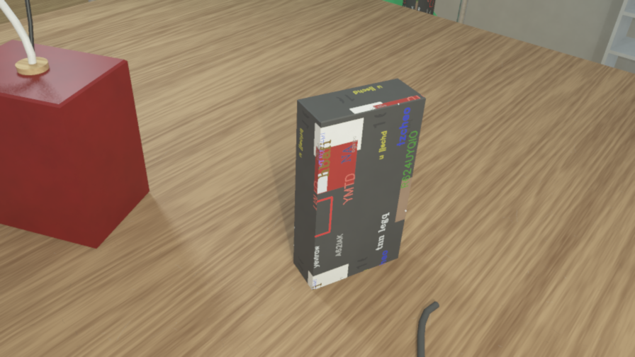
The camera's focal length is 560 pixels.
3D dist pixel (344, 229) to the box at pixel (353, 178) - 0.050m
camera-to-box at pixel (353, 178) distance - 0.425m
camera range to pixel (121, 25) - 0.945m
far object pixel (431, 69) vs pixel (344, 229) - Pixel (431, 69)
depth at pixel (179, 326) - 0.440m
